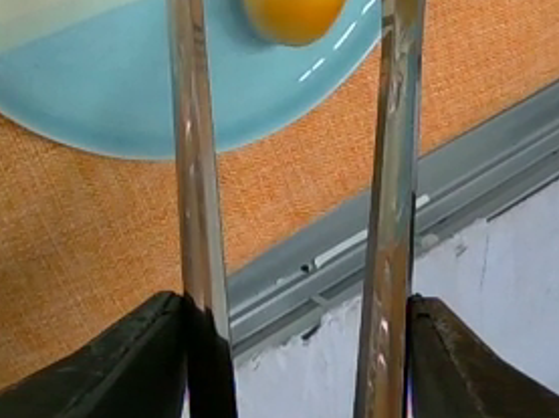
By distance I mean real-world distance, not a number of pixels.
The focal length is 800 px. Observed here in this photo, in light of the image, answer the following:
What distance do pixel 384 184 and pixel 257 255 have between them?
0.175m

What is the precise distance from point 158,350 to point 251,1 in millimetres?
161

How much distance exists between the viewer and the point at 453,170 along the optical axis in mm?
398

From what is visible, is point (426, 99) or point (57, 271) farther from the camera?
point (426, 99)

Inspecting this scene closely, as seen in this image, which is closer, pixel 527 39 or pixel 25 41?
pixel 25 41

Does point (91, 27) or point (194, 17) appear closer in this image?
point (194, 17)

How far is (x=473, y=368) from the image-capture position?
102 millimetres

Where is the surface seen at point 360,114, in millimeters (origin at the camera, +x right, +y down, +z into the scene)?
(34, -40, 334)

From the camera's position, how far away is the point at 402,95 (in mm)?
169

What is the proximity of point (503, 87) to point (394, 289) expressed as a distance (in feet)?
0.836

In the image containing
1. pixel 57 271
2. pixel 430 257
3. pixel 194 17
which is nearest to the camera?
pixel 194 17

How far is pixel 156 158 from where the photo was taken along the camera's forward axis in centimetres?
27.8

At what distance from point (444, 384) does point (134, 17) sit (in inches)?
7.55

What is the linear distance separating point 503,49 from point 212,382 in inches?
10.98

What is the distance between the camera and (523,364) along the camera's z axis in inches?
19.74

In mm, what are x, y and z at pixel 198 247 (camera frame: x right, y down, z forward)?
(-15, 7, 147)

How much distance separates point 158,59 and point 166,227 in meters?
0.064

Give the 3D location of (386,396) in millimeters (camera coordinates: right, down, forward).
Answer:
(19, 33, 138)

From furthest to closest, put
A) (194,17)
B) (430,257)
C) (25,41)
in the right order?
(430,257) → (25,41) → (194,17)

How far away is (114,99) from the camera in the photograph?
0.267 meters

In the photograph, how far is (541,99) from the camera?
1.366 feet

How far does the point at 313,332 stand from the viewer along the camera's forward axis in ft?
1.228

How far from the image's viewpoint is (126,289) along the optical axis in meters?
0.298
